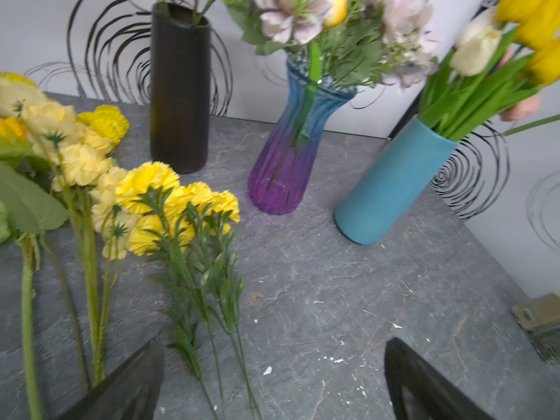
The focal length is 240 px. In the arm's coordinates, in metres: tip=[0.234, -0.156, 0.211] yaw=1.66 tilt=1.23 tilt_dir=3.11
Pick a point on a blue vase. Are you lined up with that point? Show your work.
Blue vase: at (403, 171)
Spot straight below the gripper: (210, 404)
Gap right in the image ≈ 0.217 m
Gap up in the image ≈ 0.251 m
Image right, in the arm's axes = (cos(yaw), sin(yaw)) = (cos(1.66), sin(1.66)) = (-0.089, 0.996)
Image up, in the arm's axes = (-sin(yaw), cos(yaw)) = (-0.996, -0.089)
Move = gap right · image right + gap up · image up = 0.217 · (-0.089, 0.996) + 0.251 · (-0.996, -0.089) = (-0.269, 0.194) m
Target = tip + move = (0.234, -0.156) + (-0.269, 0.194) = (-0.035, 0.038) m
Distance to move = √((-0.269)² + 0.194²) = 0.332 m
Lined up (within 0.02 m)? 0.332 ≥ 0.02, so no
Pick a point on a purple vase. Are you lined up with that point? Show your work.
Purple vase: at (284, 165)
Spot straight below the gripper: (210, 404)
Gap right in the image ≈ 0.053 m
Gap up in the image ≈ 0.273 m
Image right, in the arm's axes = (cos(yaw), sin(yaw)) = (cos(1.66), sin(1.66)) = (-0.089, 0.996)
Image up, in the arm's axes = (-sin(yaw), cos(yaw)) = (-0.996, -0.089)
Move = gap right · image right + gap up · image up = 0.053 · (-0.089, 0.996) + 0.273 · (-0.996, -0.089) = (-0.277, 0.028) m
Target = tip + move = (0.234, -0.156) + (-0.277, 0.028) = (-0.043, -0.128) m
Distance to move = √((-0.277)² + 0.028²) = 0.278 m
Lined up (within 0.02 m)? 0.278 ≥ 0.02, so no
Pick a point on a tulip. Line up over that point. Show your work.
Tulip: at (554, 57)
Spot straight below the gripper: (210, 404)
Gap right in the image ≈ 0.267 m
Gap up in the image ≈ 0.247 m
Image right, in the arm's axes = (cos(yaw), sin(yaw)) = (cos(1.66), sin(1.66)) = (-0.089, 0.996)
Image up, in the arm's axes = (-sin(yaw), cos(yaw)) = (-0.996, -0.089)
Move = gap right · image right + gap up · image up = 0.267 · (-0.089, 0.996) + 0.247 · (-0.996, -0.089) = (-0.270, 0.244) m
Target = tip + move = (0.234, -0.156) + (-0.270, 0.244) = (-0.036, 0.088) m
Distance to move = √((-0.270)² + 0.244²) = 0.364 m
Lined up to begin with (within 0.02 m)? 0.364 ≥ 0.02, so no
